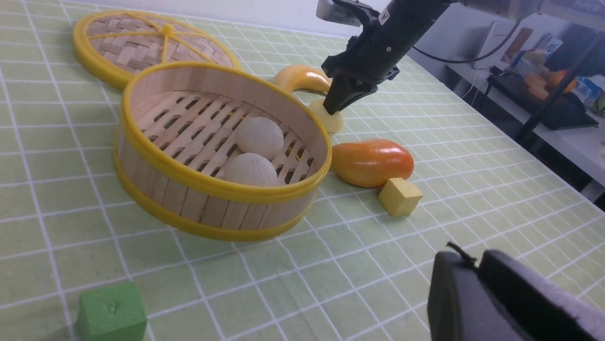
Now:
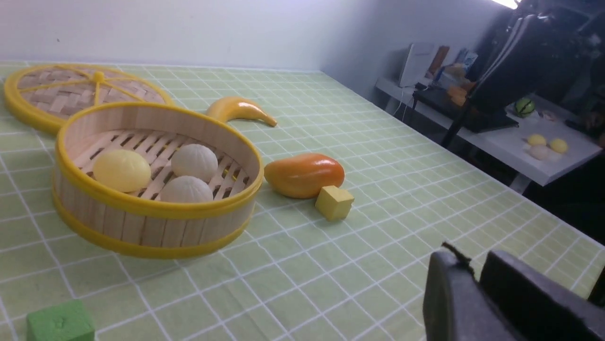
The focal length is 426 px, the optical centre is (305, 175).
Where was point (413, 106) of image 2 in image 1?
[486, 92]
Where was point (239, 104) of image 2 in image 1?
[307, 74]
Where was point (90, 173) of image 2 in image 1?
[152, 137]
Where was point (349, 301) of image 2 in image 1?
[409, 313]
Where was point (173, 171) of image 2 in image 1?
[237, 144]
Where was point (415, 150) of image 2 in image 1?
[487, 144]
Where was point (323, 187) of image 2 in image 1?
[390, 179]
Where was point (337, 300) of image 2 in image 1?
[397, 310]
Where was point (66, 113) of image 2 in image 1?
[132, 66]
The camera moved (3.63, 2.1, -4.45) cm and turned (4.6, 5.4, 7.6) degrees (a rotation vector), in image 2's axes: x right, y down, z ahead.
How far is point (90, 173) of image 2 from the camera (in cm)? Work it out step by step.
Match in image 1: (152, 137)
Lens distortion: small
Corrected for the turn = (152, 137) rotated by (-4.6, -5.4, -7.6) degrees = (104, 194)
Shift in y = 194 − 173 = 21 px
Pixels from centre = 194 − 175 = 19 px
Depth = (focal length × move down − pixels from centre × move ahead) / shift = (426 × 2.1 − 19 × (-4.45)) / 21 = (894.6 − (-84.55)) / 21 = 979.15 / 21 = 46.6 cm
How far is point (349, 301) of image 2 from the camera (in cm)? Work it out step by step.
Match in image 1: (409, 313)
Lens distortion: small
Corrected for the turn = (409, 313) rotated by (-4.6, -5.4, -7.6) degrees = (389, 336)
Shift in x = 389 − 349 = 40 px
Pixels from centre = 389 − 305 = 84 px
Depth = (focal length × move right − pixels from centre × move ahead) / shift = (426 × 3.63 − 84 × (-4.45)) / 40 = (1546.38 − (-373.8)) / 40 = 1920.18 / 40 = 48.0 cm
